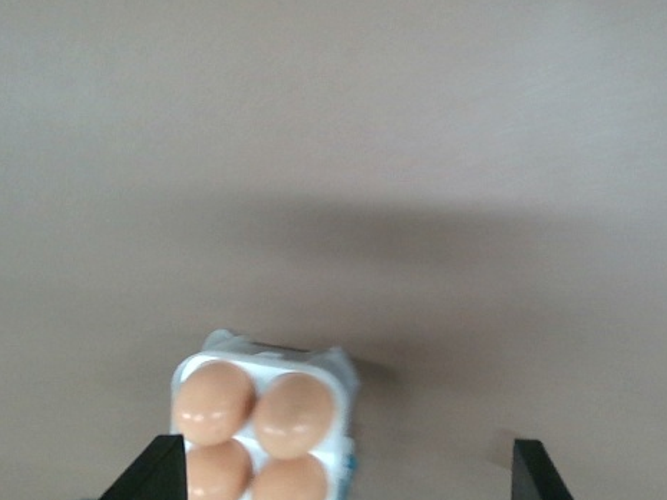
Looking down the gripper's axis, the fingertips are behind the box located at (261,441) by 12.7 cm.
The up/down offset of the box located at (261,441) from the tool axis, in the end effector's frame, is 5.9 cm down.
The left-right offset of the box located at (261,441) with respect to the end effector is 5.7 cm to the left.
